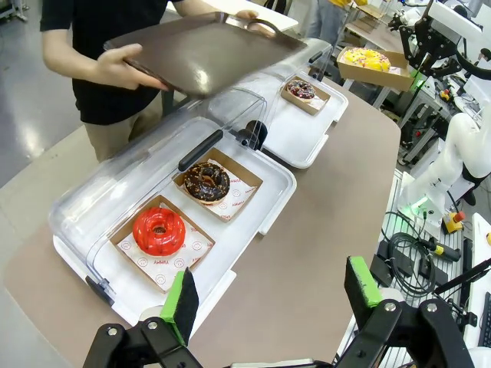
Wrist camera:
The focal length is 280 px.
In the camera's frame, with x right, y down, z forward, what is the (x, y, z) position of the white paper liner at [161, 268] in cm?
-13.6, 13.7, 45.8
